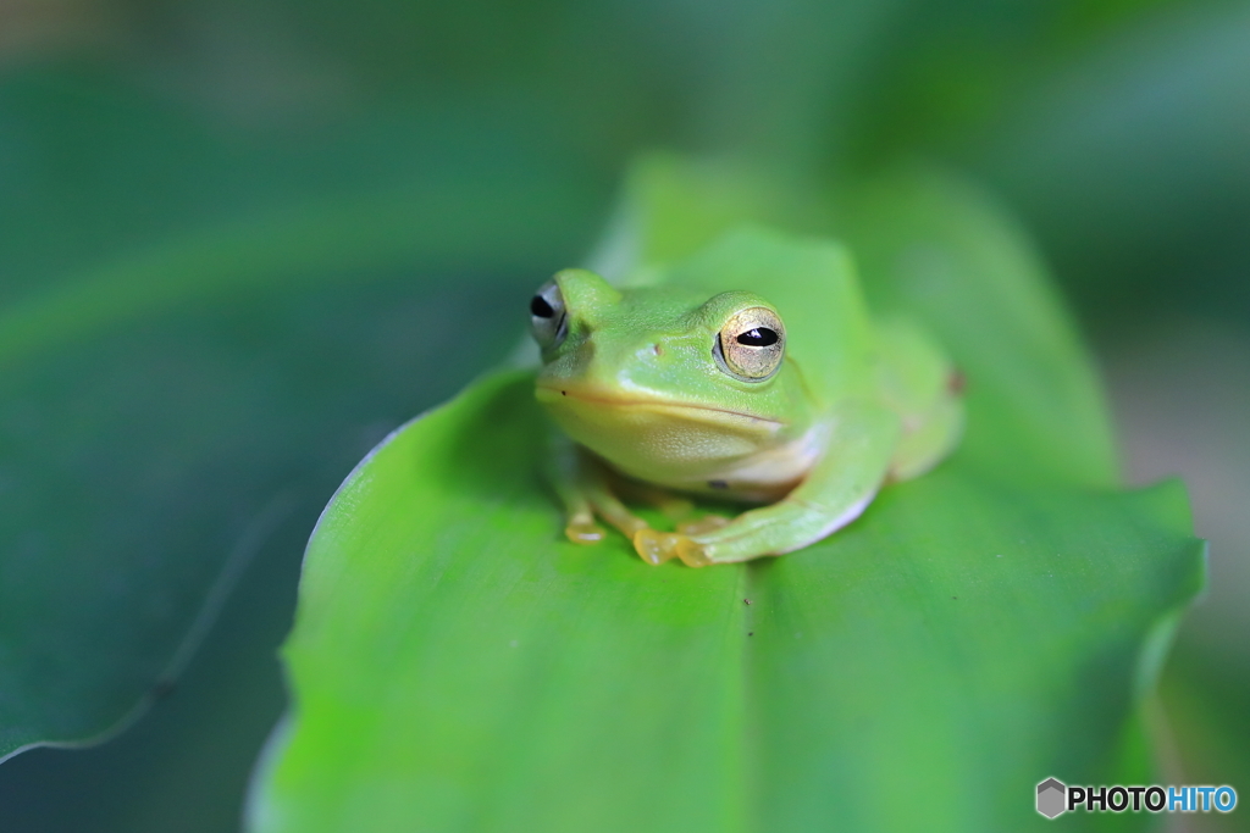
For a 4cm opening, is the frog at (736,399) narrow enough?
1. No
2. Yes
2
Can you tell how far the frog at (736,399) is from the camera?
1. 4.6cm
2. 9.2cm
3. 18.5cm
1
